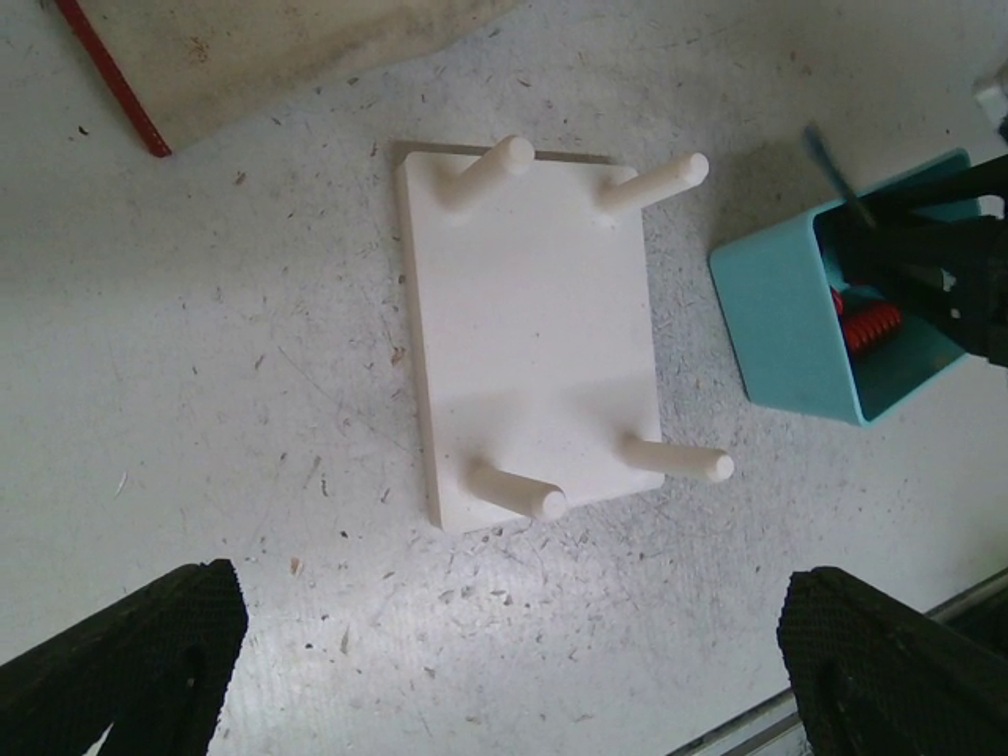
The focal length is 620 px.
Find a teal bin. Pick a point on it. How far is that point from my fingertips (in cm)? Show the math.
Where the fingertips would meet: pixel (518, 601), depth ≈ 9.5 cm
Teal bin: pixel (775, 274), depth ≈ 30.1 cm
Forward = object depth − fingertip depth = 30.1 − 9.5 = 20.6 cm
Right of the fingertips ≈ 12.8 cm
Down from the fingertips ≈ -8.8 cm
Distance = √(forward² + right² + down²) = √(20.6² + 12.8² + (-8.8)²) = 25.8 cm
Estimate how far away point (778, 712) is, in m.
0.37
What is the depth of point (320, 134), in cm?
24.7
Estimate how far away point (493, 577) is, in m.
0.28
